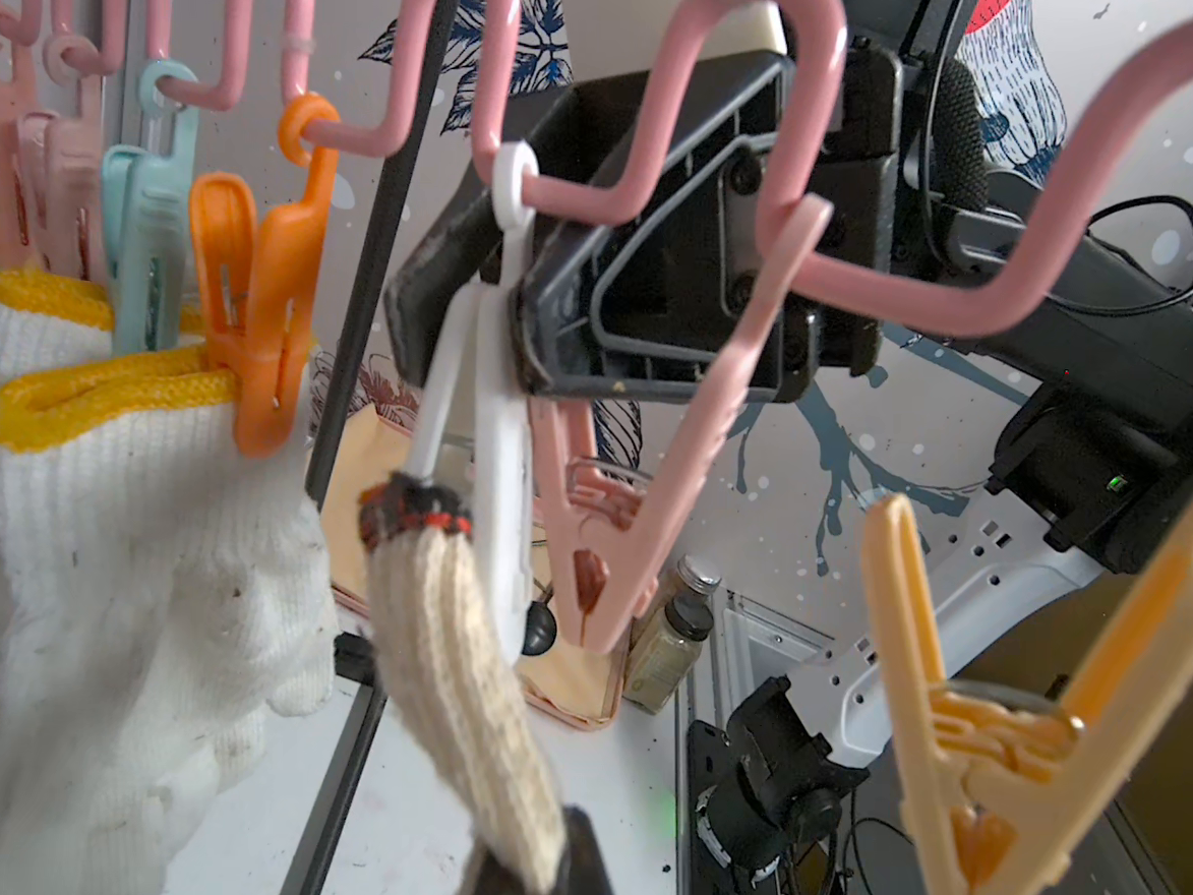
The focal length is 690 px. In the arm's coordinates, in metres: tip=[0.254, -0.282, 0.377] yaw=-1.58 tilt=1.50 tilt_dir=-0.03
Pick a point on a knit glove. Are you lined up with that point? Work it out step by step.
Knit glove: at (466, 692)
Going straight down, the gripper lands: below the image
Gap right in the image ≈ -0.017 m
Gap up in the image ≈ -0.001 m
Image right, in the arm's axes = (cos(yaw), sin(yaw)) = (cos(-1.58), sin(-1.58)) = (-0.009, -1.000)
Image up, in the arm's axes = (-sin(yaw), cos(yaw)) = (1.000, -0.009)
Move = gap right × image right + gap up × image up = -0.017 × (-0.009, -1.000) + (-0.001) × (1.000, -0.009) = (-0.001, 0.017) m
New position = tip + move = (0.254, -0.282) + (-0.001, 0.017) = (0.253, -0.265) m
Distance to move = √((-0.001)² + 0.017²) = 0.017 m
Lined up (within 0.02 m)? 0.017 < 0.02, so yes
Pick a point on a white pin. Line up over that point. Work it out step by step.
White pin: at (499, 492)
Going straight down, the gripper lands: below the image
Gap right in the image ≈ -0.015 m
Gap up in the image ≈ 0.032 m
Image right, in the arm's axes = (cos(yaw), sin(yaw)) = (cos(-1.58), sin(-1.58)) = (-0.009, -1.000)
Image up, in the arm's axes = (-sin(yaw), cos(yaw)) = (1.000, -0.009)
Move = gap right × image right + gap up × image up = -0.015 × (-0.009, -1.000) + 0.032 × (1.000, -0.009) = (0.032, 0.015) m
New position = tip + move = (0.254, -0.282) + (0.032, 0.015) = (0.286, -0.267) m
Distance to move = √(0.032² + 0.015²) = 0.035 m
Lined up before the move (within 0.02 m)? 0.035 ≥ 0.02, so no
